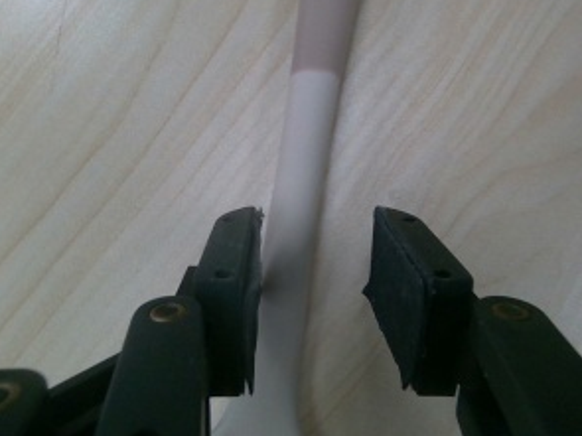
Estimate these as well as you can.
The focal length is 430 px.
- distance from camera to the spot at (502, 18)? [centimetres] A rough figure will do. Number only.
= 13
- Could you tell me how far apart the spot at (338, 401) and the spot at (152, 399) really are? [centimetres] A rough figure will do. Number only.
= 8
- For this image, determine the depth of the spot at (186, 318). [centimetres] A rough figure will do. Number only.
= 7
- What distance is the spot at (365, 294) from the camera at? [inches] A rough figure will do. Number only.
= 5
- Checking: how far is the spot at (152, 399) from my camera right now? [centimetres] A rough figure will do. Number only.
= 5
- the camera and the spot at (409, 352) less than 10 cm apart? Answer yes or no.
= Yes
